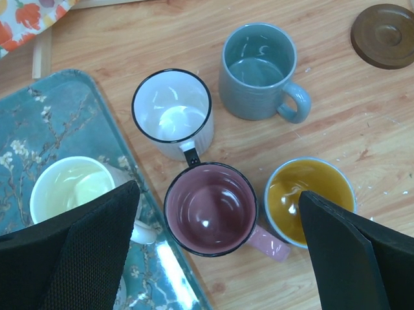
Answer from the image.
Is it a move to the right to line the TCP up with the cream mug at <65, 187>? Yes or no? no
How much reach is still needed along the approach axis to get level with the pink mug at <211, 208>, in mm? It's 100 mm.
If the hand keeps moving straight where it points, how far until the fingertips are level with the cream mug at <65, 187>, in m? Around 0.101 m forward.
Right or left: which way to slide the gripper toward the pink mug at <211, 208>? Left, that's it.
